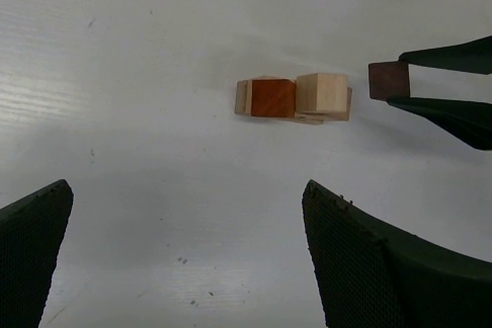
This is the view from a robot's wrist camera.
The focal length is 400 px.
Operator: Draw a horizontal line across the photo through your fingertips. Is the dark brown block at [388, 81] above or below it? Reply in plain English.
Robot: In the photo, the dark brown block at [388, 81] is above the fingertips.
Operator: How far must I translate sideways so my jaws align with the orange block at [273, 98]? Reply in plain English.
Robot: Around 0.062 m right.
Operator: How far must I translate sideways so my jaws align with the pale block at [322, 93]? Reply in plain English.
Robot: Around 0.099 m right.
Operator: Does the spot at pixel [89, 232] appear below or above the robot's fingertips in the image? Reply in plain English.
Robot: In the image, the spot at pixel [89, 232] is below the robot's fingertips.
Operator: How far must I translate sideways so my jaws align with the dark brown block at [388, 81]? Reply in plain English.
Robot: Around 0.152 m right.
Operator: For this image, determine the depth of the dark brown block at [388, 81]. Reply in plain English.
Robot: About 0.310 m.
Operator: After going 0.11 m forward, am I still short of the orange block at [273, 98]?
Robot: yes
